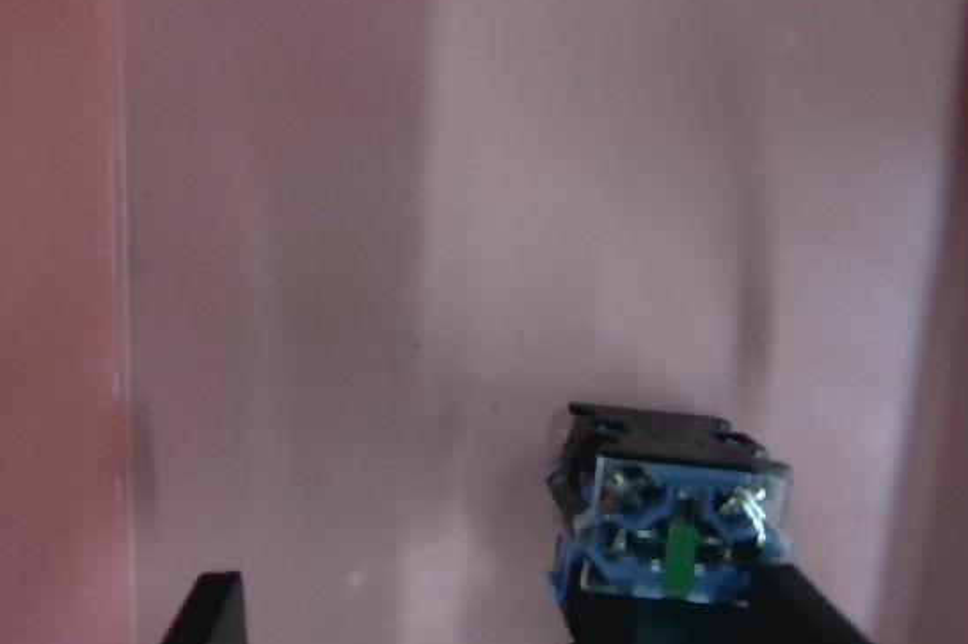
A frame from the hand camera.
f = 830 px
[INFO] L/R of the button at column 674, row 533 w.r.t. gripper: right
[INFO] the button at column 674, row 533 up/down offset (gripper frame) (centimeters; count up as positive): 2.4
